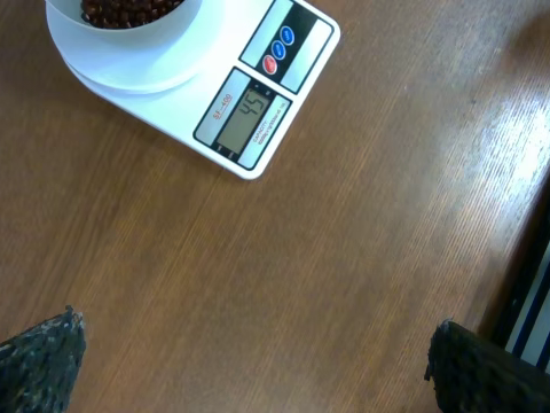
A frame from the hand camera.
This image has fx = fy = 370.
How far apart are the spot at (366, 289) and the spot at (191, 133) in real space, point to point (centimetres)? Round it. Digits only. 19
How far apart are the spot at (502, 341) and the spot at (452, 273) in real space, point to point (centimetres)? Round it. Digits only. 6
How far apart are the spot at (28, 189) and the spot at (466, 321) in real space, point to point (centimetres)? Round it. Digits only. 38
